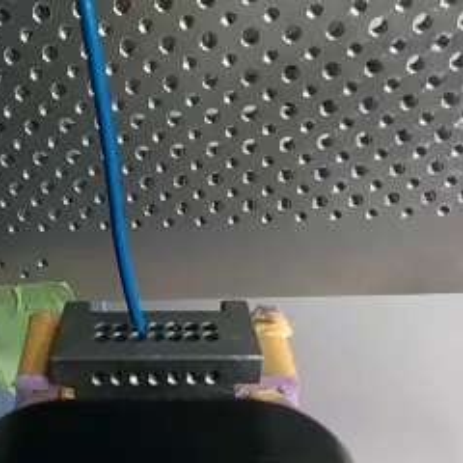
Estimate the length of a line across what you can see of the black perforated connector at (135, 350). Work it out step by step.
Physical size ≈ 3.9 cm
Edge pixels: (51, 350), (259, 350)
Size in the image = 259 - 51 = 208 px
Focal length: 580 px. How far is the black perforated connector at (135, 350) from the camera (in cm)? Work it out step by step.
Distance = focal length * physical size / size in the image = 580 * 3.9 / 208 = 10.9 cm
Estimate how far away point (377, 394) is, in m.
0.46
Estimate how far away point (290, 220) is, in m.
0.35
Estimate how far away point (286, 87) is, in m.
0.30
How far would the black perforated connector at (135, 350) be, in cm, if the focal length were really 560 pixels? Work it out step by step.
Distance = focal length * physical size / size in the image = 560 * 3.9 / 208 = 10.5 cm
